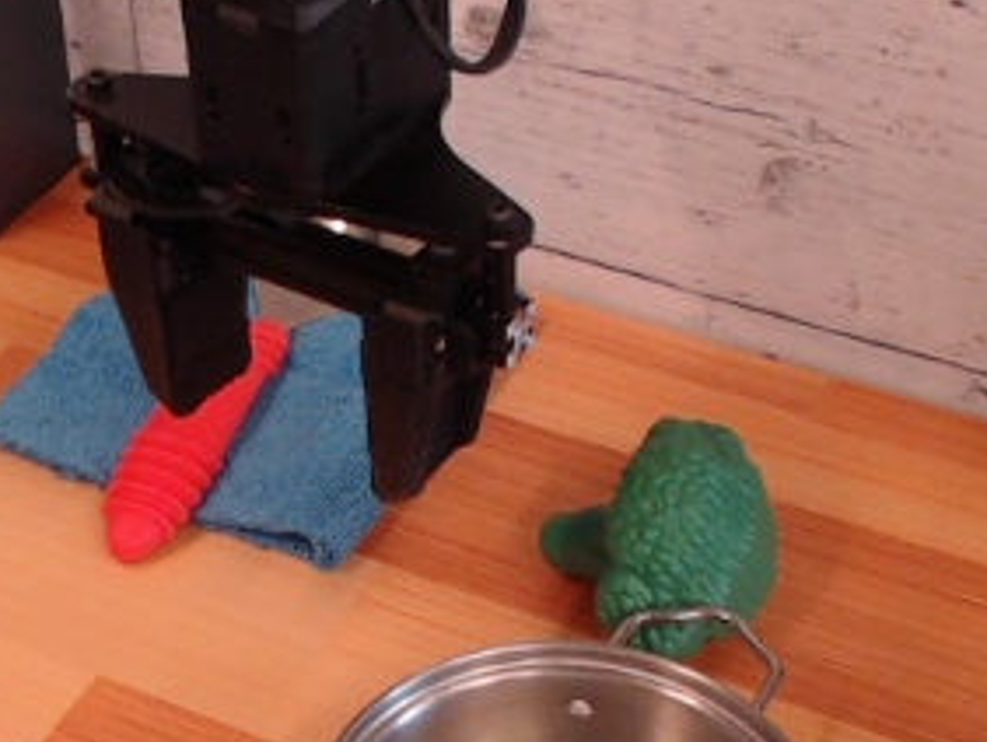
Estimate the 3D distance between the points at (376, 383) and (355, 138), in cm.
4.5
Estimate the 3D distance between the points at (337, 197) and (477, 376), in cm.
5.1
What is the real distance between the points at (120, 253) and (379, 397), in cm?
6.2
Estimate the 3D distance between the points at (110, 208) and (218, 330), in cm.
4.2
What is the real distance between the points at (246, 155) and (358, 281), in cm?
3.1
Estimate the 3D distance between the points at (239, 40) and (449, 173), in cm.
4.5
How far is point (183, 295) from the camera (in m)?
0.429
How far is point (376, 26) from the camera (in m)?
0.375
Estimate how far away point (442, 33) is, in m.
0.395
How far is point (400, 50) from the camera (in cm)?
38.5
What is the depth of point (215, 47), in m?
0.371
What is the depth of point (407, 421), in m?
0.399
